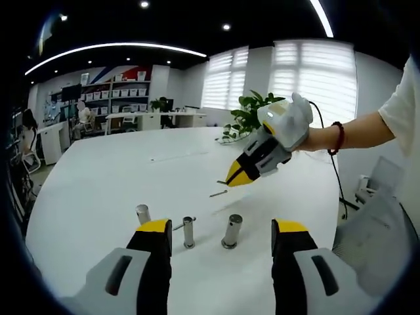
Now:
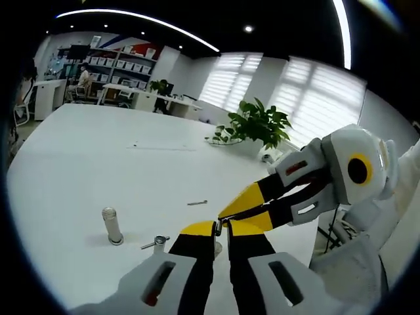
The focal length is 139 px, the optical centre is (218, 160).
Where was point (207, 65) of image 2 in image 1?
[199, 72]
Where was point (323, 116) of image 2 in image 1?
[323, 90]
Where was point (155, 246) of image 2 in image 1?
[185, 226]
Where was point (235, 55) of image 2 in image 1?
[222, 55]
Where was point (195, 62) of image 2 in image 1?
[187, 72]
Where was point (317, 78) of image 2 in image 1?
[305, 55]
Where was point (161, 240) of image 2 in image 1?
[188, 220]
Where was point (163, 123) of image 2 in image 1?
[172, 135]
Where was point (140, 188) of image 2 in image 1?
[165, 191]
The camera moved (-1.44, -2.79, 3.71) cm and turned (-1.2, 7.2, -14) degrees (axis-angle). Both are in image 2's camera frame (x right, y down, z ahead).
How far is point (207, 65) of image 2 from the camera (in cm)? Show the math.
Same point in image 1: (199, 72)
Lens distortion: too large to triangulate
Depth by eye ≈ 407.1 cm
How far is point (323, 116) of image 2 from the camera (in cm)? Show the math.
Same point in image 1: (323, 90)
Lens distortion: too large to triangulate
Depth by eye ≈ 180.1 cm
